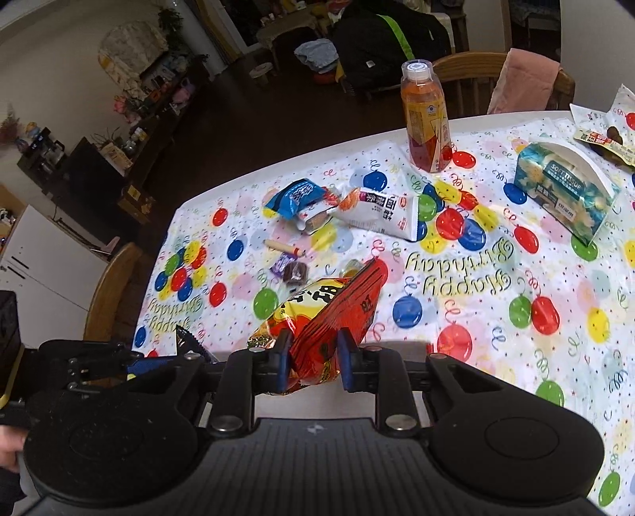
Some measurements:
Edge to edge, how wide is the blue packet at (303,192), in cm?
4.2 centimeters
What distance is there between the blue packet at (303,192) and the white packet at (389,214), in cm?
13.5 centimeters
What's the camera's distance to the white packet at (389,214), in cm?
40.6 centimeters
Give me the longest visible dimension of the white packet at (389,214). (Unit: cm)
11.4 centimeters
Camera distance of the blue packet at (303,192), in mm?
447 millimeters
